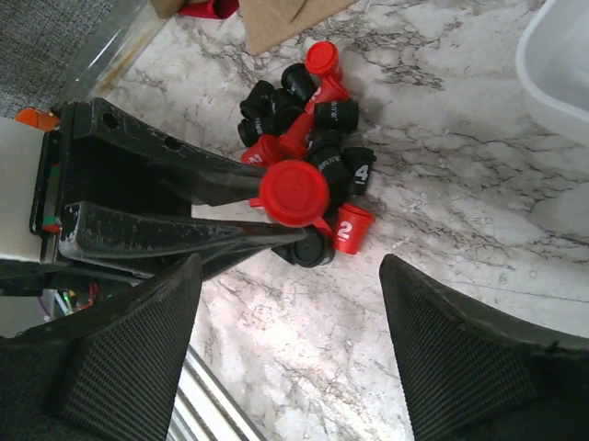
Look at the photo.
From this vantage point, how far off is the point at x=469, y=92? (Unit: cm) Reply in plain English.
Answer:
Roughly 33.6 cm from the viewpoint.
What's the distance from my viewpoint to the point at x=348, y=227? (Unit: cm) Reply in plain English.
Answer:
Approximately 33.2 cm.
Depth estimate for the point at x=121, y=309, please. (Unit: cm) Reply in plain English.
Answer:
It's about 9.0 cm away.
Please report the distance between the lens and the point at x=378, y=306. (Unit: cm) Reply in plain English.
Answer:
It's roughly 33.3 cm from the lens.
